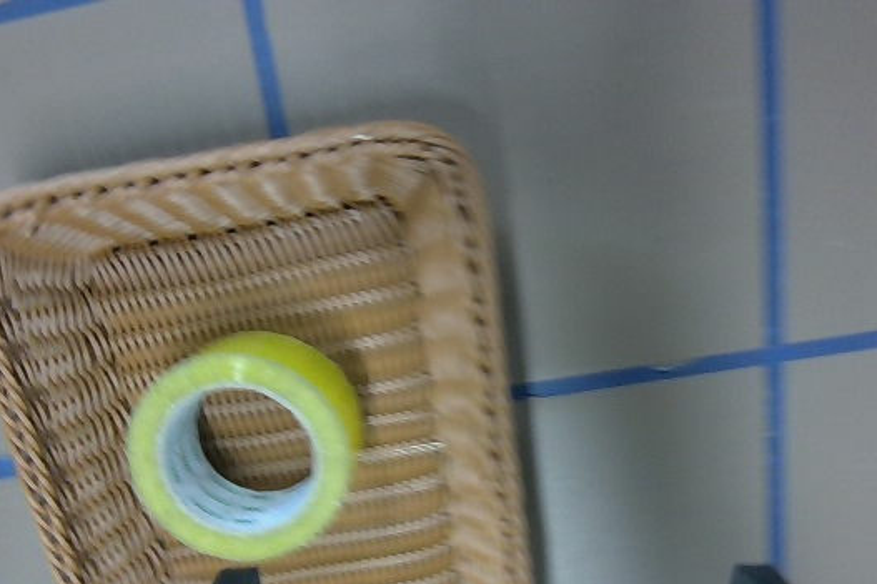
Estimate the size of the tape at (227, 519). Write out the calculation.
Actual size ≈ 12.1 cm
Opposite edges: (146, 510), (352, 387)
Apparent size = √((352 − 146)² + (510 − 387)²) = 240 px
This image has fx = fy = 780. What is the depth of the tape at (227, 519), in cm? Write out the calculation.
Depth = focal length × actual size ÷ apparent size = 780 × 12.1 ÷ 240 = 39.3 cm
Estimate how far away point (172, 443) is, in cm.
39.9
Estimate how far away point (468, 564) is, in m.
0.447
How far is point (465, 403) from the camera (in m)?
0.393
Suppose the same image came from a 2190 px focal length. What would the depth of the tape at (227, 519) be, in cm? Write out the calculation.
Depth = focal length × actual size ÷ apparent size = 2190 × 12.1 ÷ 240 = 110.4 cm
